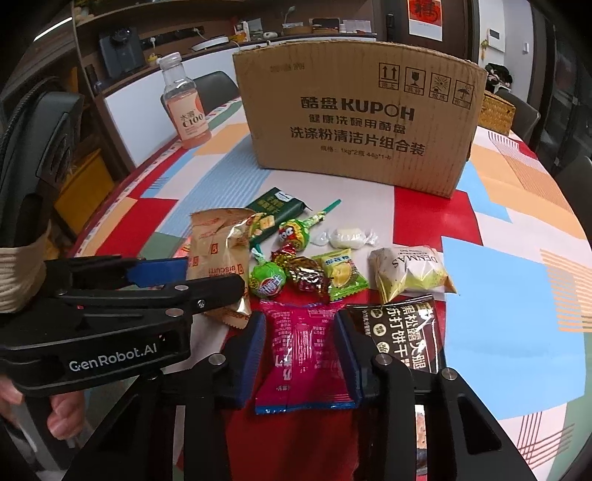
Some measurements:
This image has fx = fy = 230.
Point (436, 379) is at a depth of 6.3 cm.
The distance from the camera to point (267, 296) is 15.6 cm.
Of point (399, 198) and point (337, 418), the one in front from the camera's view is point (337, 418).
